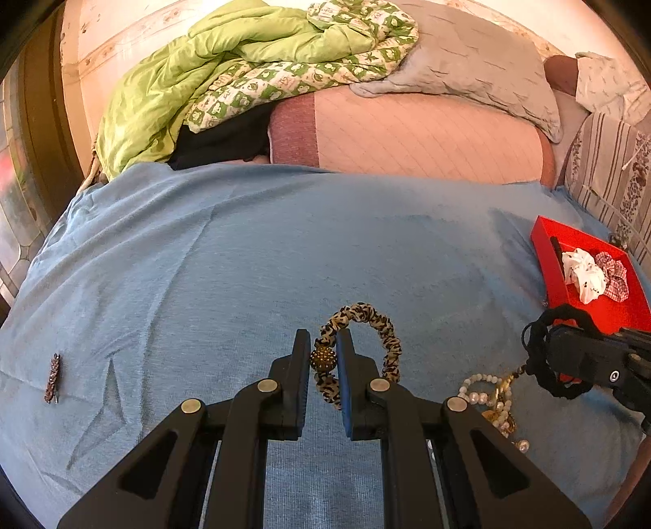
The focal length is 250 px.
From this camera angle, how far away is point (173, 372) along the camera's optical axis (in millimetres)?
165

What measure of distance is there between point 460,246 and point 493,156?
1.245 ft

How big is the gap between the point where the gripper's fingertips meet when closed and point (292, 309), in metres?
0.09

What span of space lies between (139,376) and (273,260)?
0.594ft

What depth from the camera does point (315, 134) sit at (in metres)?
0.45

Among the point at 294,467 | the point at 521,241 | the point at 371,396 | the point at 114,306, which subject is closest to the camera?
the point at 371,396

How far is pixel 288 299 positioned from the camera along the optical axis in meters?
0.23

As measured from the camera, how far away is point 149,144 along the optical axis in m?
0.40

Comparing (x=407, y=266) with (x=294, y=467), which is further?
(x=407, y=266)

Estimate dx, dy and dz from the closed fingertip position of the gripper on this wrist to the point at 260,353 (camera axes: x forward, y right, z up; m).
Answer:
(0.055, -0.049, -0.030)

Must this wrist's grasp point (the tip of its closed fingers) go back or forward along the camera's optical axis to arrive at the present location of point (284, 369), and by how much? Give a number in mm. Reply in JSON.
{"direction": "back", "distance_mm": 40}

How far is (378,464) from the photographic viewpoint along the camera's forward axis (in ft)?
0.40

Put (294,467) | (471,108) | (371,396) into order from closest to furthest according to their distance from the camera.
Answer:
(371,396), (294,467), (471,108)

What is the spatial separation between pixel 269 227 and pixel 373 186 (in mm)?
204

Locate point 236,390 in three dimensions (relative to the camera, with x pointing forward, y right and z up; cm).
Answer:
(16.1, -6.4, -8.8)

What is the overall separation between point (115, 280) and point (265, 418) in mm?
292

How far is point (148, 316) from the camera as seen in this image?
7.93 inches

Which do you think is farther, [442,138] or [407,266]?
[442,138]

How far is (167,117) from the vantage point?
0.39 meters

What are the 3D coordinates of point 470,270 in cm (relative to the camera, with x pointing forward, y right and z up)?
(25.0, 16.8, 0.1)

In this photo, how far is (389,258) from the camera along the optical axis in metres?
0.27

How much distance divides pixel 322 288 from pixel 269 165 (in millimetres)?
316

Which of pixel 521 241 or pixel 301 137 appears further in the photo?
pixel 301 137

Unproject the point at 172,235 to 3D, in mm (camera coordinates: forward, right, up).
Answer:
(296, -207, 49)

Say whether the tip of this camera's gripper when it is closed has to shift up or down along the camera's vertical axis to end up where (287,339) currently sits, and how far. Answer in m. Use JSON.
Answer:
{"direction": "down", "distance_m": 0.021}

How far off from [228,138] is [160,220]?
0.893ft

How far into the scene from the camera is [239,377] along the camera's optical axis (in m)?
0.17
